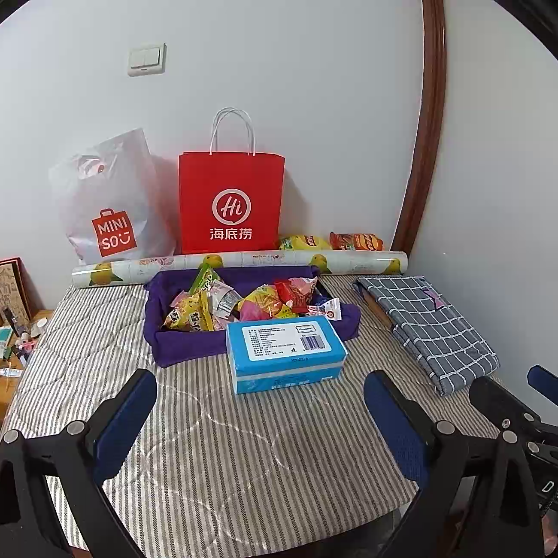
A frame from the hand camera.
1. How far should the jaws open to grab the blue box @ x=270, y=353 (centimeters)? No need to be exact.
Roughly 10 cm.
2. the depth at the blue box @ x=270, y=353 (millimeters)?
Somewhere near 336 mm.
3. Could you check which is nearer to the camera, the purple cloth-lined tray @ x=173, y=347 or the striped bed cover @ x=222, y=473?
The striped bed cover sits closer.
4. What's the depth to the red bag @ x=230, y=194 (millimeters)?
Looks like 536 mm.
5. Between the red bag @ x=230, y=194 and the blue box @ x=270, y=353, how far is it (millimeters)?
roughly 365 mm
